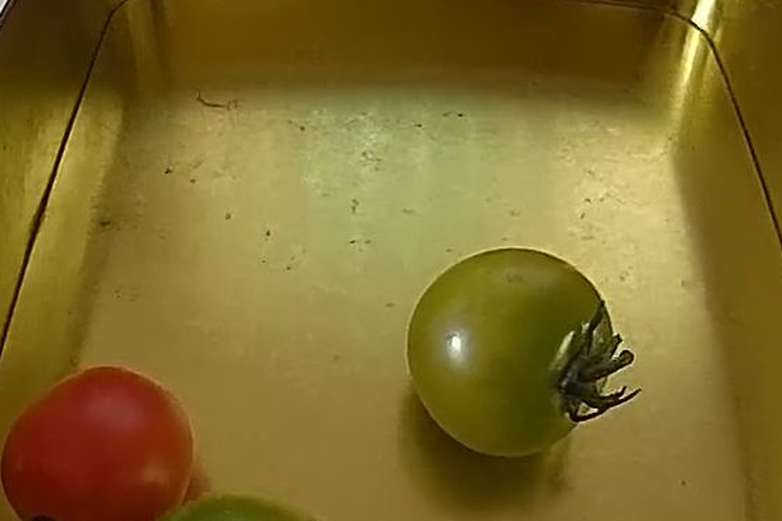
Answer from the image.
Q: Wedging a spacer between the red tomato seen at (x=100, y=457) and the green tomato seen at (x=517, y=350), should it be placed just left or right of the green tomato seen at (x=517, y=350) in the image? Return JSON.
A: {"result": "left"}
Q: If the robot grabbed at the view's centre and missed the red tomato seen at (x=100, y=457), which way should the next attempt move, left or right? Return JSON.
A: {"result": "left"}
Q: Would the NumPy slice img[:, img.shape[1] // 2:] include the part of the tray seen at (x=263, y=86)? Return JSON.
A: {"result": "no"}
